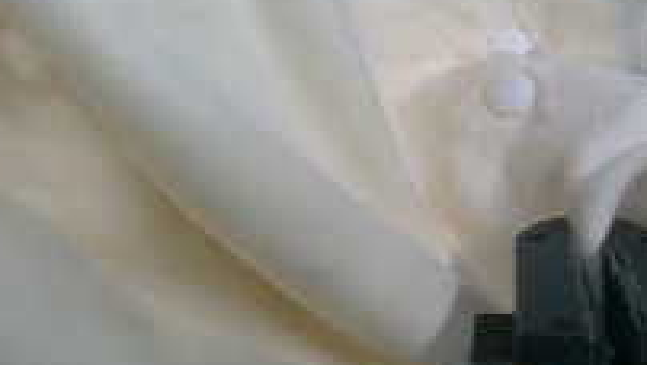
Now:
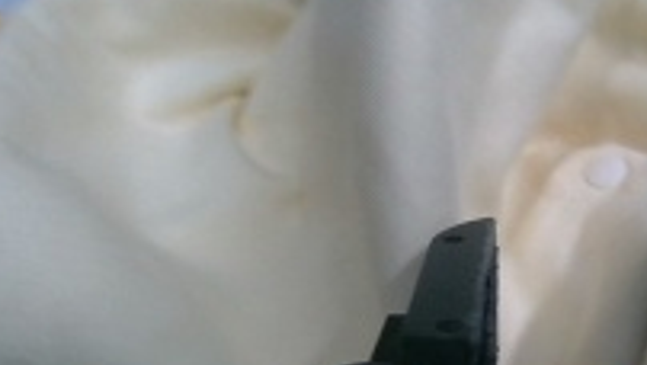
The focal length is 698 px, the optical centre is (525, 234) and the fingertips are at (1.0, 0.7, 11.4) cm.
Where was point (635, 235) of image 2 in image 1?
[565, 176]
